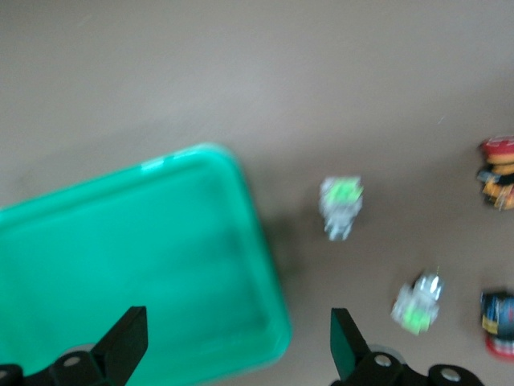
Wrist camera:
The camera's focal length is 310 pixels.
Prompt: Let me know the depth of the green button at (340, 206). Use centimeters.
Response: The green button at (340, 206) sits about 34.5 centimeters away.

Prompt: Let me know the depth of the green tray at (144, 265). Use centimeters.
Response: The green tray at (144, 265) sits about 37.1 centimeters away.

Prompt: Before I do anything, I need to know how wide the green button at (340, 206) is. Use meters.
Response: About 0.046 meters across.

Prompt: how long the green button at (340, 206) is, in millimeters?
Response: Roughly 78 millimeters at its longest.

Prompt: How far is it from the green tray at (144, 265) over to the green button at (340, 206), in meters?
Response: 0.239 meters or so.

